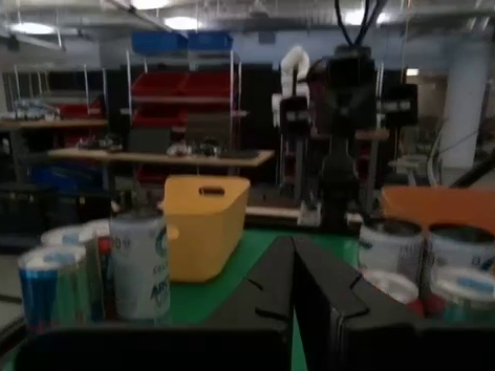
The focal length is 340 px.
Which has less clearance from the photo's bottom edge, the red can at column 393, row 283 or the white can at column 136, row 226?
the red can
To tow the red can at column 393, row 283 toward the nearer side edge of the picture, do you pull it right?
yes
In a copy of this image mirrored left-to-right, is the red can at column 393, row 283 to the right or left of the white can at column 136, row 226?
left
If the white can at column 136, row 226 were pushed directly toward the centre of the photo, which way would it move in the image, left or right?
right
